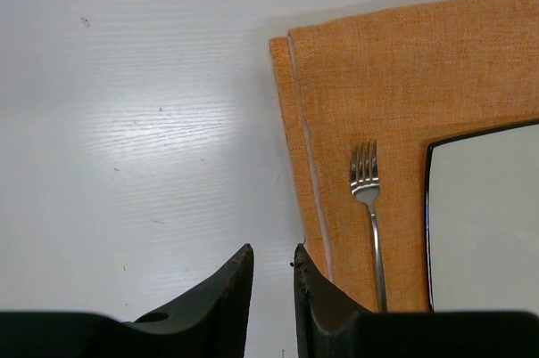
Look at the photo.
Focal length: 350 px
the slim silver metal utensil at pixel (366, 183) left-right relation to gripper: Right.
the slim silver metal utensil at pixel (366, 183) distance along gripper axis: 13.7cm.
